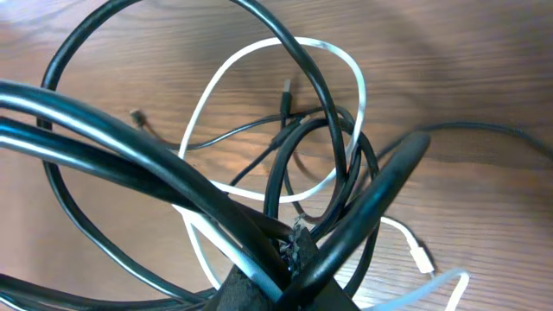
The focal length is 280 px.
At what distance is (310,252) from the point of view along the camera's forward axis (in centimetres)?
7.9

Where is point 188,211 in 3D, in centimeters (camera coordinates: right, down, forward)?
(-2.2, 1.4, 7.1)

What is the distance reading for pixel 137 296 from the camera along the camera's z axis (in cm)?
30.3

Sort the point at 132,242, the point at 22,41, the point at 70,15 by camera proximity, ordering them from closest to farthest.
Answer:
the point at 132,242, the point at 70,15, the point at 22,41

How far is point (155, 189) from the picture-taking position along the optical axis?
2.60 inches

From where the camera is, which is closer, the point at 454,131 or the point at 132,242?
the point at 454,131

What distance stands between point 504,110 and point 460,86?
0.114 feet

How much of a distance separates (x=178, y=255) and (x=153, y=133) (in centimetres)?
15.1

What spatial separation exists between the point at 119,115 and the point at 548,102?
447mm

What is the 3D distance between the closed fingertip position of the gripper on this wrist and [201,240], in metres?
0.211

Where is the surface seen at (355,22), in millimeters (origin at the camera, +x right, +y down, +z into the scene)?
(80, -129, 273)

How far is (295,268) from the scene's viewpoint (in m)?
0.070

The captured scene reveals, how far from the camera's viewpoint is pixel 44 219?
39.8 centimetres

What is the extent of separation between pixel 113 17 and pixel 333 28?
36.6 centimetres

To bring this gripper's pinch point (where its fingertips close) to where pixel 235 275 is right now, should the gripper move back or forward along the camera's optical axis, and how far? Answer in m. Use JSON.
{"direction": "back", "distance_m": 0.025}

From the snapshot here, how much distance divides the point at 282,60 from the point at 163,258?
0.810 ft

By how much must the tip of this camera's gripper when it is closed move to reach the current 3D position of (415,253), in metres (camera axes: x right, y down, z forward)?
(0.106, 0.040, 0.114)

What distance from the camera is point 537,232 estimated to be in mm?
186

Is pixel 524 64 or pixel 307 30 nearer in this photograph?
pixel 524 64

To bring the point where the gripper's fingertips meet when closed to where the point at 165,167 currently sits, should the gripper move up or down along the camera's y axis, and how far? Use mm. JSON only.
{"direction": "up", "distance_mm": 32}

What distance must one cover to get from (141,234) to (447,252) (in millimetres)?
303

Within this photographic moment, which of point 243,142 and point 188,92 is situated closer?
point 243,142

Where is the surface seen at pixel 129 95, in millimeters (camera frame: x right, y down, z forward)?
(-199, -81, 383)

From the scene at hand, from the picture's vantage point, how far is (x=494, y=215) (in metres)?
0.196

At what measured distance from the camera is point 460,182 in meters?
0.209

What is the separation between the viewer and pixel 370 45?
0.262 m

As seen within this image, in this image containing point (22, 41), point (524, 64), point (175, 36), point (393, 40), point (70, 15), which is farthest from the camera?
point (22, 41)
